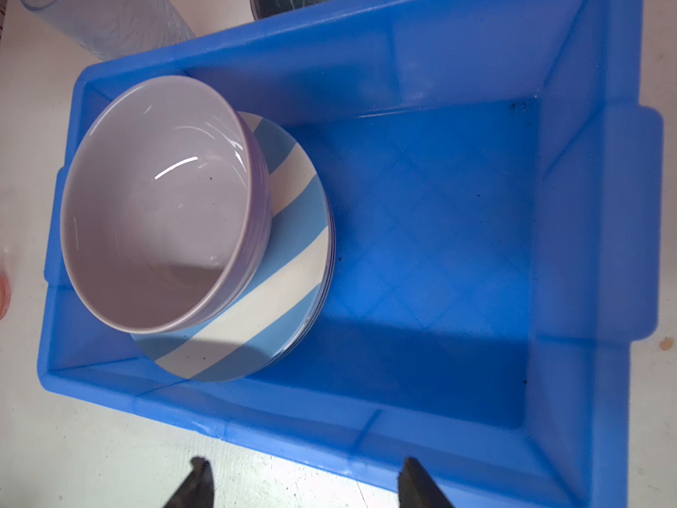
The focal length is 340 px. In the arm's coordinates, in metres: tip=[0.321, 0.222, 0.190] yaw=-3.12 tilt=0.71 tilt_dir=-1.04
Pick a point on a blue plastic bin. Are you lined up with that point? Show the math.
Blue plastic bin: at (454, 101)
Where the gripper would land if lowered straight down: (392, 389)
Offset right in the image ≈ 0.053 m
Offset up in the image ≈ 0.197 m
Image right, in the arm's axes = (cos(yaw), sin(yaw)) = (cos(-3.12), sin(-3.12)) = (-1.000, -0.022)
Image up, in the arm's axes = (-sin(yaw), cos(yaw)) = (0.022, -1.000)
Move = offset right × image right + offset up × image up = 0.053 × (-1.000, -0.022) + 0.197 × (0.022, -1.000) = (-0.049, -0.198) m
New position = tip + move = (0.321, 0.222) + (-0.049, -0.198) = (0.272, 0.024) m
Distance to move = √((-0.049)² + (-0.198)²) = 0.204 m
Lined up (within 0.02 m)? 0.204 ≥ 0.02, so no
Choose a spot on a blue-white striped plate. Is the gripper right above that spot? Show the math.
Blue-white striped plate: at (220, 350)
Where the gripper would land if lowered straight down: (392, 389)
Offset right in the image ≈ -0.124 m
Offset up in the image ≈ 0.027 m
Image right, in the arm's axes = (cos(yaw), sin(yaw)) = (cos(-3.12), sin(-3.12)) = (-1.000, -0.022)
Image up, in the arm's axes = (-sin(yaw), cos(yaw)) = (0.022, -1.000)
Move = offset right × image right + offset up × image up = -0.124 × (-1.000, -0.022) + 0.027 × (0.022, -1.000) = (0.125, -0.024) m
New position = tip + move = (0.321, 0.222) + (0.125, -0.024) = (0.446, 0.198) m
Distance to move = √(0.125² + (-0.024)²) = 0.127 m
Lined up (within 0.02 m)? 0.127 ≥ 0.02, so no
